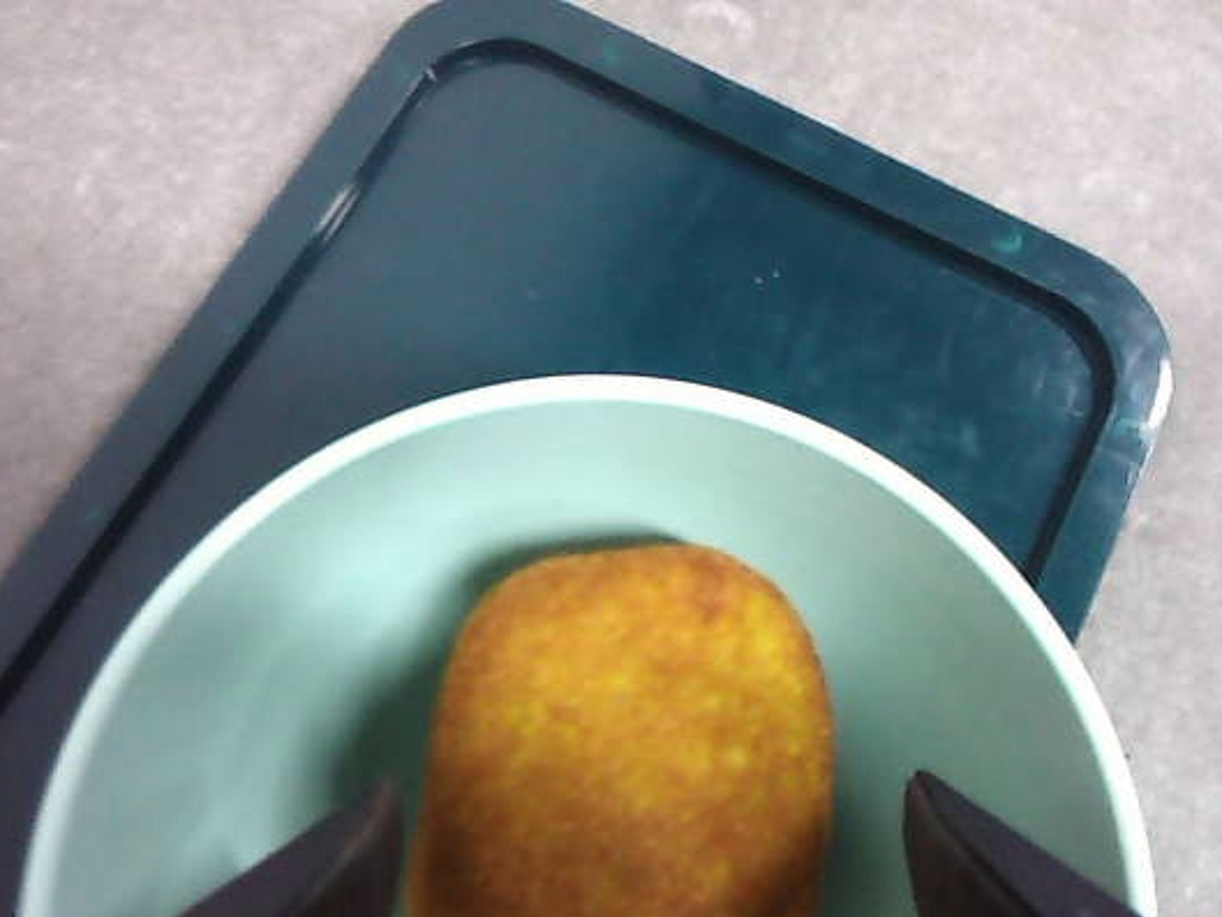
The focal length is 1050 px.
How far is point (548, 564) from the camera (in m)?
0.15
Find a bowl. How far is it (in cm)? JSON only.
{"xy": [941, 627], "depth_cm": 13.5}
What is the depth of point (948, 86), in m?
0.22
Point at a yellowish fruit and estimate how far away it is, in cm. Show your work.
Location: (622, 814)
Opposite edges: (425, 778), (826, 845)
Span in the image = √((826 - 425)² + (845 - 778)²) = 407 px
Real span ≈ 5.5 cm
Depth = focal length · real span / span in the image = 1050 · 5.5 / 407 = 14.2 cm
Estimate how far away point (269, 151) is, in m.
0.21
